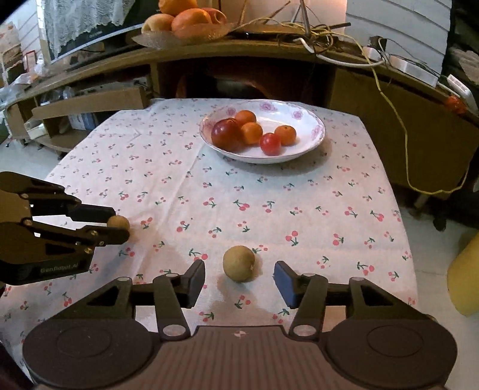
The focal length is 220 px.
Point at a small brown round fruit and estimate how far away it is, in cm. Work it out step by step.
Position in the image: (238, 259)
Endpoints: (239, 245), (239, 281)
Size in pixels = 281 - 245 = 36 px
Actual size: about 3.1 cm
Depth = focal length * actual size / size in pixels = 220 * 3.1 / 36 = 18.9 cm
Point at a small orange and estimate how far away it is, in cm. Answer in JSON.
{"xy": [251, 130], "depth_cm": 29.4}
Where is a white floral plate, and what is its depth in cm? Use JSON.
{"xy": [271, 114], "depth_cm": 36.3}
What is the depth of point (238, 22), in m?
0.518
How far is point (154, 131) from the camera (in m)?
0.372
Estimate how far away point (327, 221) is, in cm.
22.4
